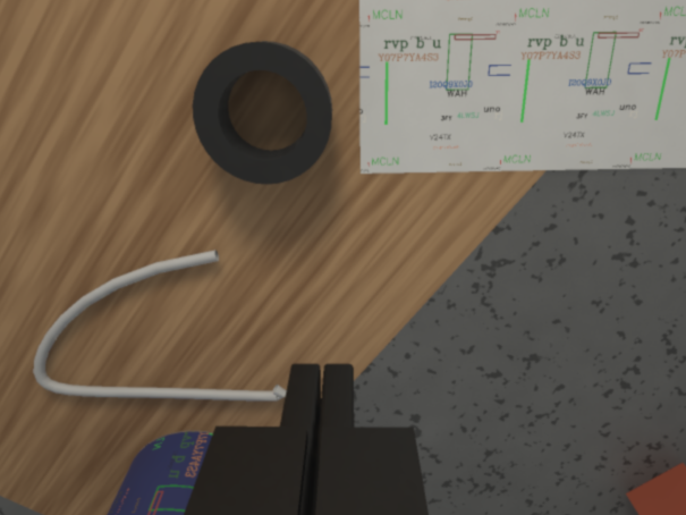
the cube @ (677,504) camera range = 269mm
the point at (102,19) camera range = 194mm
distance the cube @ (677,504) to the point at (516,445) = 87mm
the point at (493,283) observed depth = 239mm
range to the point at (416,72) = 202mm
